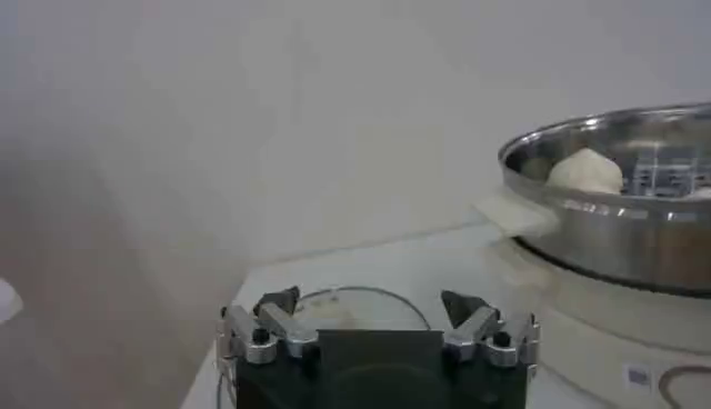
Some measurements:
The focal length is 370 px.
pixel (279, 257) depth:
76.3 cm
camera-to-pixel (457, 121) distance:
66.4 cm
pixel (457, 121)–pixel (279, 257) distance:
44.1 cm
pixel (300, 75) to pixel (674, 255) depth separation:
38.7 cm
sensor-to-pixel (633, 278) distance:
26.5 cm
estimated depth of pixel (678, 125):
42.8 cm
